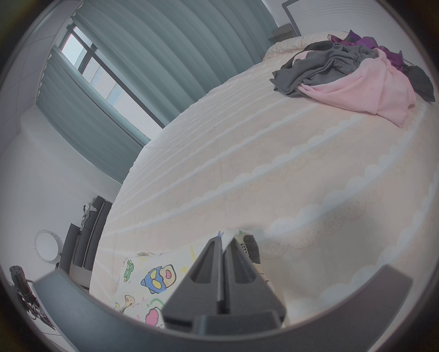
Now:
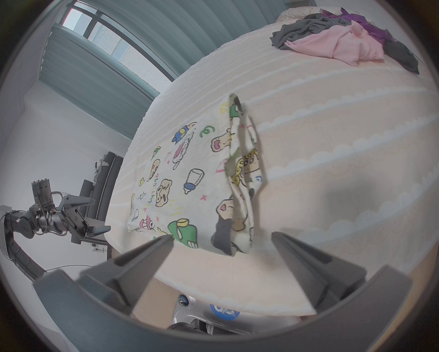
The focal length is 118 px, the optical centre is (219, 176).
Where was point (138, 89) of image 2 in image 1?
[128, 135]
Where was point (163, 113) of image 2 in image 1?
[145, 178]
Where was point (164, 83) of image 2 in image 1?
[155, 130]
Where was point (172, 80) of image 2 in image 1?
[162, 126]
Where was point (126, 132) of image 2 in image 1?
[116, 176]
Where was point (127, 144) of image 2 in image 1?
[118, 189]
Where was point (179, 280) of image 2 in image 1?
out of view
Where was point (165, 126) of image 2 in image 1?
[143, 208]
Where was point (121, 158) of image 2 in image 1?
[110, 204]
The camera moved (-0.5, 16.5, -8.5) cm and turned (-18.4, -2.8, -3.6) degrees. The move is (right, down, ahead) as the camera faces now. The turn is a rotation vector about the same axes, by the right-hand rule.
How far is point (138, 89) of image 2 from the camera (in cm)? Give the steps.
In image 1: (128, 135)
Lens distortion: too large to triangulate
Depth ≈ 122.3 cm
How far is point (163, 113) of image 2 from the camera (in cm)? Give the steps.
In image 1: (145, 178)
Lens distortion: too large to triangulate
Depth ≈ 52.8 cm
